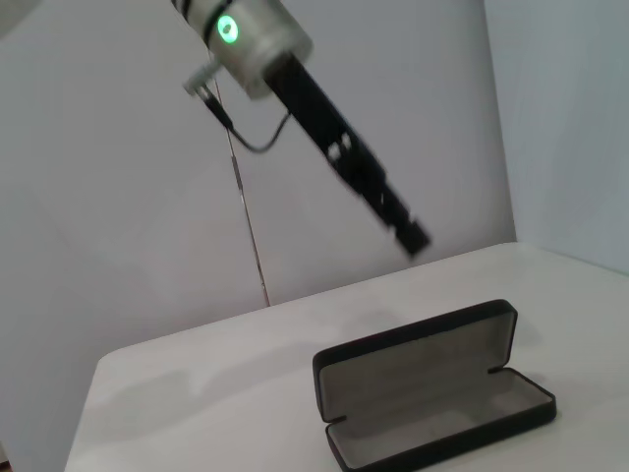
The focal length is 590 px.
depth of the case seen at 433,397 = 51.4 cm
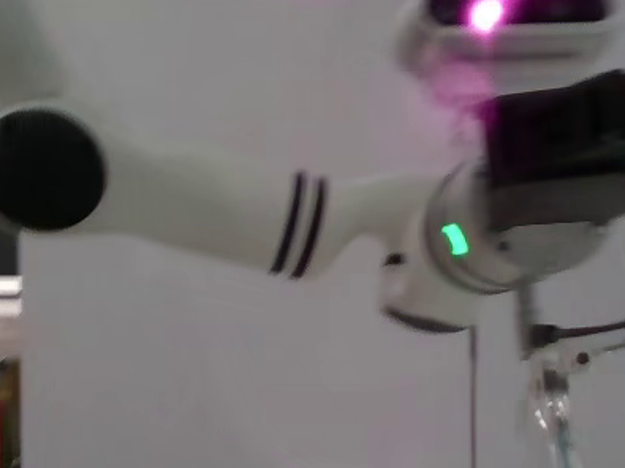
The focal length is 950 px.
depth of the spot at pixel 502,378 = 85.5 cm
